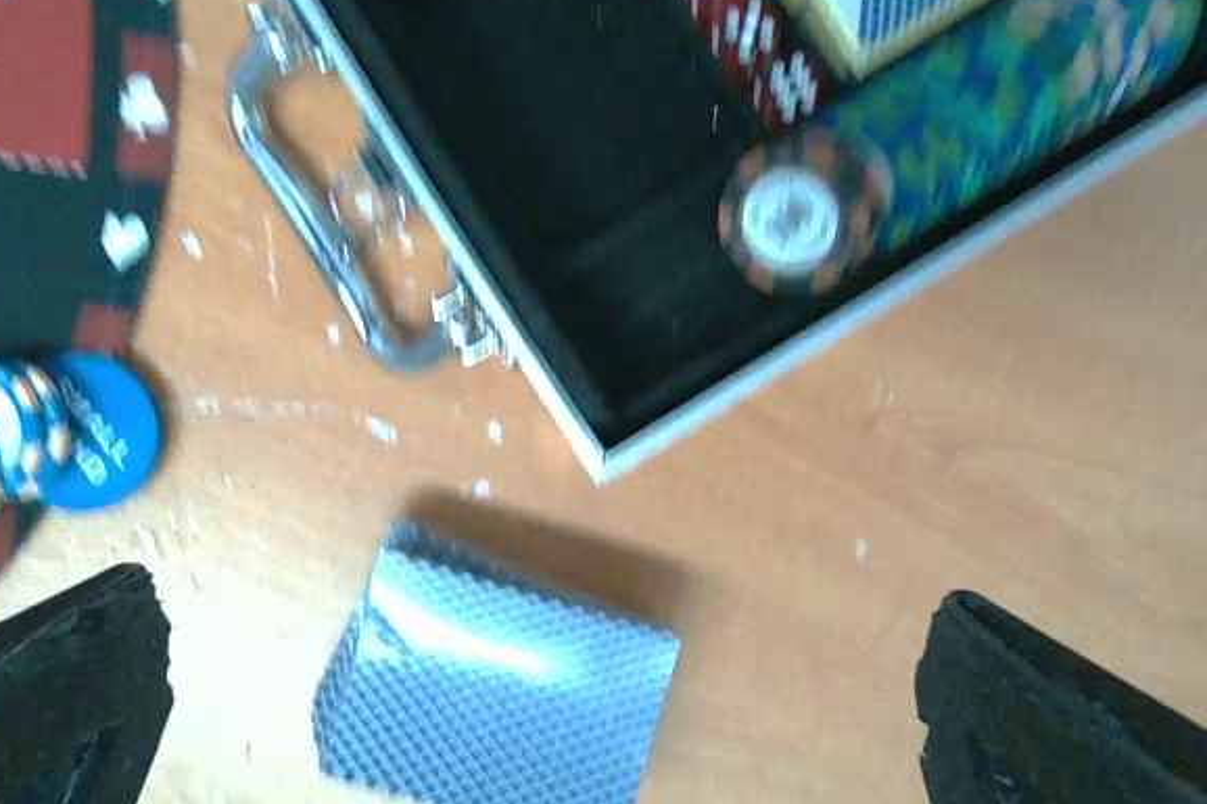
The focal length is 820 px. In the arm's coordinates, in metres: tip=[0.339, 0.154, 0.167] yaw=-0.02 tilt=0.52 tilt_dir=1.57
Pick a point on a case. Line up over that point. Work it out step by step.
Case: at (550, 107)
Spot straight below the gripper: (558, 463)
Gap right in the picture ≈ -0.002 m
Gap up in the picture ≈ 0.106 m
Picture right, in the arm's axes = (cos(yaw), sin(yaw)) = (cos(-0.02), sin(-0.02)) = (1.000, -0.020)
Picture up, in the arm's axes = (-sin(yaw), cos(yaw)) = (0.020, 1.000)
Move = gap right * picture right + gap up * picture up = -0.002 * (1.000, -0.020) + 0.106 * (0.020, 1.000) = (0.000, 0.106) m
Target = tip + move = (0.339, 0.154) + (0.000, 0.106) = (0.339, 0.260) m
Length of the move = sqrt(0.000^2 + 0.106^2) = 0.106 m
Lined up before the move (within 0.02 m)? 0.106 >= 0.02, so no
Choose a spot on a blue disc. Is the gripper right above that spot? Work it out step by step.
Blue disc: at (109, 402)
Spot straight below the gripper: (558, 463)
Gap right in the picture ≈ -0.134 m
Gap up in the picture ≈ 0.019 m
Picture right, in the arm's axes = (cos(yaw), sin(yaw)) = (cos(-0.02), sin(-0.02)) = (1.000, -0.020)
Picture up, in the arm's axes = (-sin(yaw), cos(yaw)) = (0.020, 1.000)
Move = gap right * picture right + gap up * picture up = -0.134 * (1.000, -0.020) + 0.019 * (0.020, 1.000) = (-0.134, 0.022) m
Target = tip + move = (0.339, 0.154) + (-0.134, 0.022) = (0.205, 0.176) m
Length of the move = sqrt((-0.134)^2 + 0.022^2) = 0.136 m
Lined up (within 0.02 m)? 0.136 >= 0.02, so no
